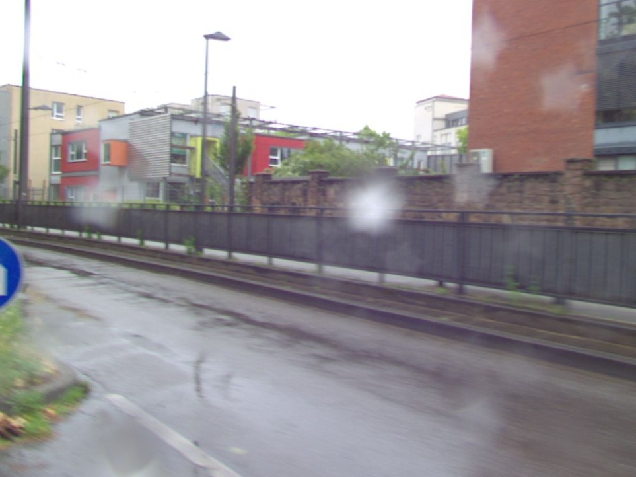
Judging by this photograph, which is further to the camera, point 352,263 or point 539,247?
point 352,263

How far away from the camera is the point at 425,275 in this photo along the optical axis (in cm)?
807

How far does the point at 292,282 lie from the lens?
9.36 meters

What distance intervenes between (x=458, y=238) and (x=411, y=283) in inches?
31.8

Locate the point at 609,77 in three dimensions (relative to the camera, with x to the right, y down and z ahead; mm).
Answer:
(10368, -5564, 23098)

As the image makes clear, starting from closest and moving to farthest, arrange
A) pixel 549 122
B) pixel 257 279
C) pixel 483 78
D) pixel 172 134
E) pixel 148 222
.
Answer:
pixel 257 279 < pixel 148 222 < pixel 549 122 < pixel 483 78 < pixel 172 134

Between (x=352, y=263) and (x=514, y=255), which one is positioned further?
(x=352, y=263)

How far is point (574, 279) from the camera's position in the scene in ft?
22.3

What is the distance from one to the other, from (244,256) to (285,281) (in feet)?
7.52

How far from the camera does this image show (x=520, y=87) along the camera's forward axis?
2599cm

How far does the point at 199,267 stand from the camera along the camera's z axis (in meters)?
11.2

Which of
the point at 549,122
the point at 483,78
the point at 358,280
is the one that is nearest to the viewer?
the point at 358,280

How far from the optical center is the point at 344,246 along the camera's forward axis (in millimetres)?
9602

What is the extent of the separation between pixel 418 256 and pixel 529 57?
19960 millimetres

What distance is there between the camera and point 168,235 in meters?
14.4

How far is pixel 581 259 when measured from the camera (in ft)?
21.8

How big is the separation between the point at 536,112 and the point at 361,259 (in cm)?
1857

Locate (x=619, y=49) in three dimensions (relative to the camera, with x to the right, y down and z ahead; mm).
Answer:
(10603, -6449, 22830)

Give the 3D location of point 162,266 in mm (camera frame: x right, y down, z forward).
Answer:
(-2639, 457, 11270)

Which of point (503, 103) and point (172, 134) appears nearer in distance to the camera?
point (503, 103)

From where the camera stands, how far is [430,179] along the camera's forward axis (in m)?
21.0

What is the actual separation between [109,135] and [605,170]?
37.7m

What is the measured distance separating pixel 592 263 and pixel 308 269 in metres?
4.50
